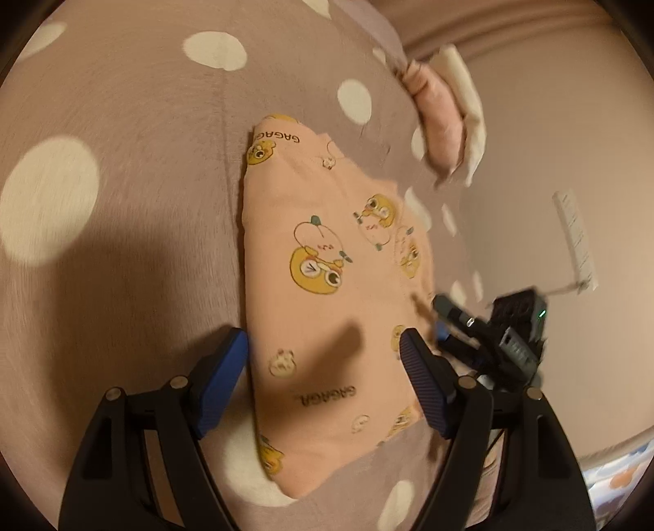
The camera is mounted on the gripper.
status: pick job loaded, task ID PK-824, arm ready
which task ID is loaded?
PK-824
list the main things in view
spotted bedding, folded peach cloth, rolled-up fabric, wall power strip, black gripper
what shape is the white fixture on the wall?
long thin rectangle
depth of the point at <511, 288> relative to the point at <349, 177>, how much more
~62.9 centimeters.
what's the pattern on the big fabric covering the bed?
pale polka dots
